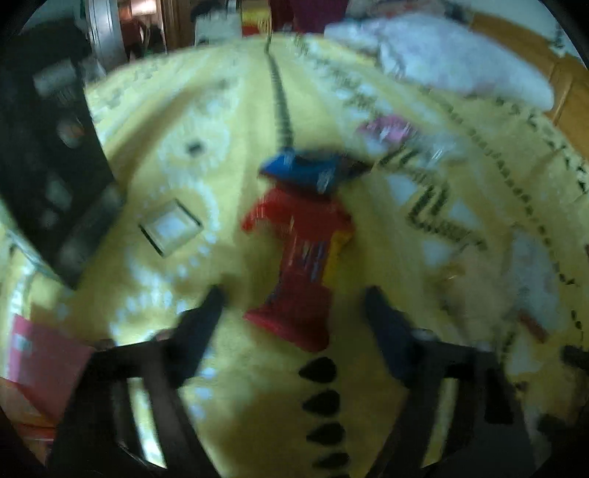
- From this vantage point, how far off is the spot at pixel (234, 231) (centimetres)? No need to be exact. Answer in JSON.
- {"result_cm": 15}
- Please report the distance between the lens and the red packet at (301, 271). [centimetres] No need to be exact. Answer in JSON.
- {"result_cm": 12}
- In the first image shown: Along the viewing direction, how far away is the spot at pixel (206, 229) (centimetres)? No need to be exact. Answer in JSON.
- {"result_cm": 15}
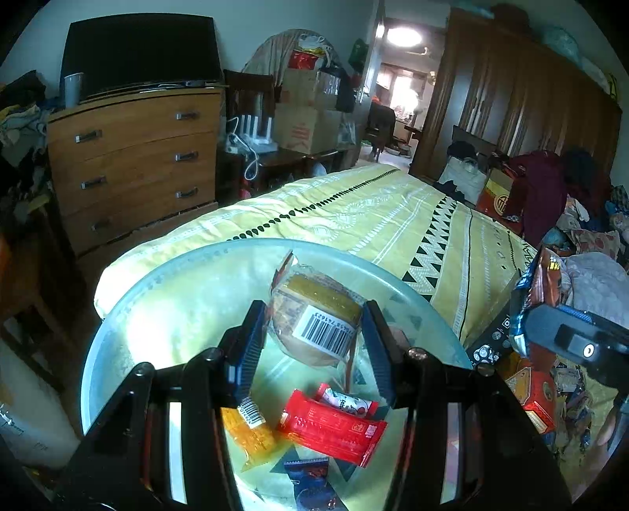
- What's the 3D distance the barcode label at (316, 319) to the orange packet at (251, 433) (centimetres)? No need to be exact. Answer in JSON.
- {"result_cm": 16}
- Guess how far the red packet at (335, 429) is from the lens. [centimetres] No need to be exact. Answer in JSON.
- {"result_cm": 19}
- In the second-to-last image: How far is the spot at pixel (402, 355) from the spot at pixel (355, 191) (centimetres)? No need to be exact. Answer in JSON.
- {"result_cm": 14}
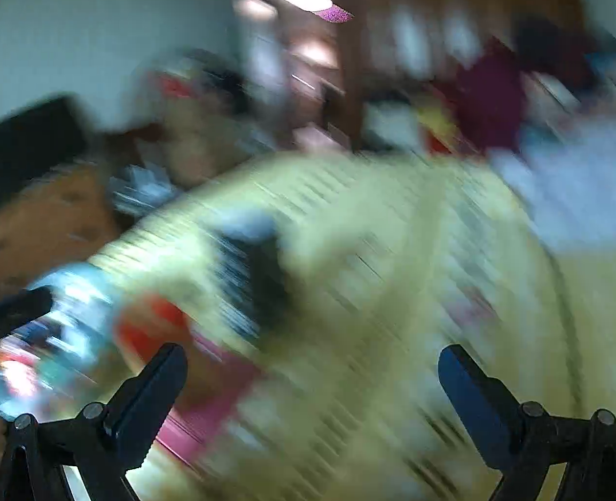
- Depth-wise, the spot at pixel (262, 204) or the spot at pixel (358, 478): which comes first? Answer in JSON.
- {"result": "spot at pixel (358, 478)"}
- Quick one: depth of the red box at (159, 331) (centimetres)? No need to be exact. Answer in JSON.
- {"result_cm": 28}
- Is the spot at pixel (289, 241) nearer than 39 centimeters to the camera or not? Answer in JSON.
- {"result": false}
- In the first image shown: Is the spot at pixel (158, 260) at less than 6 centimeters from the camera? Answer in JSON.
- {"result": false}
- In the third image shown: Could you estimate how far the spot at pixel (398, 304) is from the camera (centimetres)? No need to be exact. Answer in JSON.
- {"result_cm": 48}
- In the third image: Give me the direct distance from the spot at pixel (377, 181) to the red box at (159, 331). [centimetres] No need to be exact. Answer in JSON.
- {"result_cm": 89}
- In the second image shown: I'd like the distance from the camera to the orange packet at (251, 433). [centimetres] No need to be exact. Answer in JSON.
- {"result_cm": 17}
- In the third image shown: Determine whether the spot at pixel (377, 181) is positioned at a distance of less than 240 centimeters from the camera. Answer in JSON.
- {"result": true}
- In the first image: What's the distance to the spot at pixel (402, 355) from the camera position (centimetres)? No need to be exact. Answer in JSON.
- {"result_cm": 7}
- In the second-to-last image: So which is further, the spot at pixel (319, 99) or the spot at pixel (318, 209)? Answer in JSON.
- {"result": "spot at pixel (319, 99)"}
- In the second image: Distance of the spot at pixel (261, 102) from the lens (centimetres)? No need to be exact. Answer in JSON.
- {"result_cm": 144}
